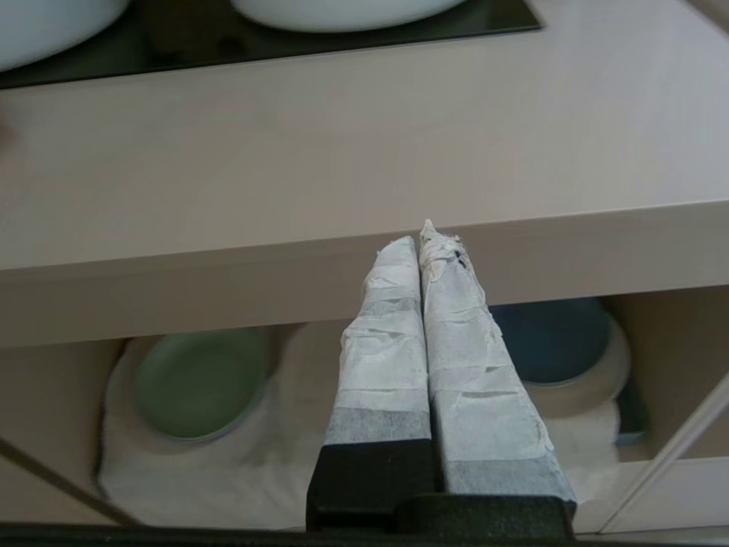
> Work out how far the surface at (253, 348) is from the surface at (225, 389).
(A) 0.145 m
(B) 0.101 m
(C) 0.071 m
(D) 0.207 m
C
> Work out how far the surface at (112, 229) is from the surface at (417, 60).
(A) 2.645 m
(B) 0.606 m
(C) 0.290 m
(D) 1.266 m
C
> Work out how far the surface at (315, 77) is from the surface at (162, 86).
(A) 0.146 m
(B) 0.247 m
(C) 0.417 m
(D) 0.087 m
A
